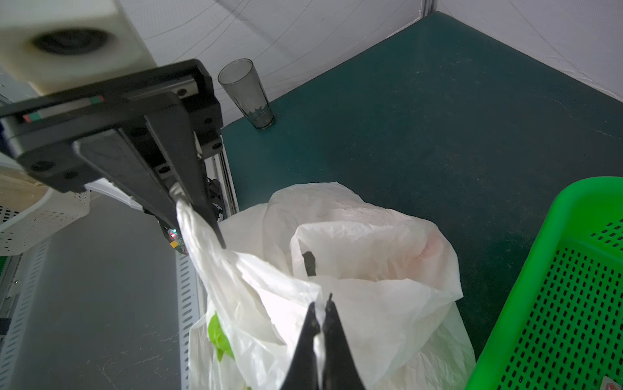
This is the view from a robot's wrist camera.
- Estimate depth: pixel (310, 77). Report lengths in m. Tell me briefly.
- Along the camera's viewing axis, pixel (310, 77) is 0.671 meters out.
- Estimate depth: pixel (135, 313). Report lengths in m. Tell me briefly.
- Along the camera's viewing axis, pixel (135, 313) is 0.409 meters out.
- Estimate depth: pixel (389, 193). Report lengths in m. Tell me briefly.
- Along the camera's viewing axis, pixel (389, 193) is 0.415 meters out.
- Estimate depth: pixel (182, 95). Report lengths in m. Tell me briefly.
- Along the camera's viewing axis, pixel (182, 95) is 0.130 meters out.
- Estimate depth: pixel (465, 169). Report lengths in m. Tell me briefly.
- Along the camera's viewing axis, pixel (465, 169) is 0.403 meters out.
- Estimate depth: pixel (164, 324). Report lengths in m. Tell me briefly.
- Along the camera's viewing axis, pixel (164, 324) is 0.385 meters out.
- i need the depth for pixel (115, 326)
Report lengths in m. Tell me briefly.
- The estimated depth of pixel (115, 326) from the camera is 0.405 meters.
